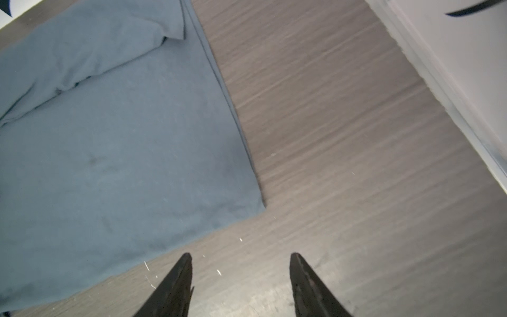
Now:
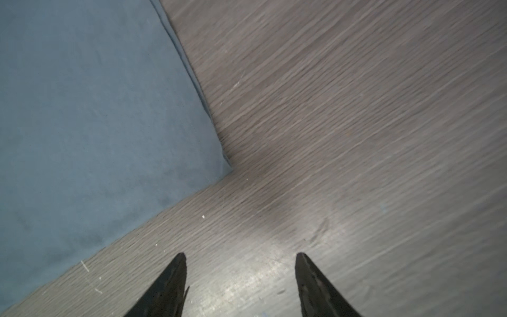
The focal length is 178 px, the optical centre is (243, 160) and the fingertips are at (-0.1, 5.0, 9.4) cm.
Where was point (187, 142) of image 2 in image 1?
[237, 186]
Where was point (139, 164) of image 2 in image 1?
[201, 197]
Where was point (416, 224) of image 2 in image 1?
[387, 265]
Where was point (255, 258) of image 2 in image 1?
[275, 275]
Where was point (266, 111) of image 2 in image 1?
[291, 174]
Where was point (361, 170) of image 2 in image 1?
[351, 222]
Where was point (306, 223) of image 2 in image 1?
[313, 254]
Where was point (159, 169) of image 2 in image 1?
[215, 202]
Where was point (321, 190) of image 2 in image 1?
[324, 232]
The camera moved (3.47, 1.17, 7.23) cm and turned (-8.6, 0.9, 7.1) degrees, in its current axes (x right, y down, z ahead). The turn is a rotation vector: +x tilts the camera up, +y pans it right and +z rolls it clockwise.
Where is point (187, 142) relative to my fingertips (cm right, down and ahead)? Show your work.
Match in image 1: (237, 186)
Lens distortion: small
With the camera's turn undone = (237, 186) rotated by (8.6, -0.9, -7.1) degrees = (236, 160)
Parallax in x = 236 - 187 = 49 px
Pixels from centre = 236 - 243 = -7 px
Depth = (focal length × move right - pixels from centre × move ahead) / parallax = (178 × 3.47 - (-7) × 7.23) / 49 = (617.66 - (-50.61)) / 49 = 668.27 / 49 = 13.6 cm
Right of the camera = (x - centre x) × depth / focal length = (187 - 243) × 13.6 / 178 = -4.3 cm
Down from the camera = (y - centre y) × depth / focal length = (142 - 160) × 13.6 / 178 = -1.4 cm
Offset = (right, down, depth) - fingertips = (-4.3, -1.4, 13.6) - (-0.1, 5.0, 9.4) = (-4.2, -6.4, 4.2) cm
Between the fingers? no
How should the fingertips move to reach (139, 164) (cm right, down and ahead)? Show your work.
Match in image 1: (201, 197)
Lens distortion: small
With the camera's turn undone = (201, 197) rotated by (8.6, -0.9, -7.1) degrees = (202, 175)
Parallax in x = 202 - 139 = 63 px
Pixels from centre = 202 - 243 = -41 px
Depth = (focal length × move right - pixels from centre × move ahead) / parallax = (178 × 3.47 - (-41) × 7.23) / 63 = (617.66 - (-296.43)) / 63 = 914.09 / 63 = 14.5 cm
Right of the camera = (x - centre x) × depth / focal length = (139 - 243) × 14.5 / 178 = -8.5 cm
Down from the camera = (y - centre y) × depth / focal length = (164 - 160) × 14.5 / 178 = 0.3 cm
Offset = (right, down, depth) - fingertips = (-8.5, 0.3, 14.5) - (-0.1, 5.0, 9.4) = (-8.4, -4.7, 5.1) cm
Between the fingers? no
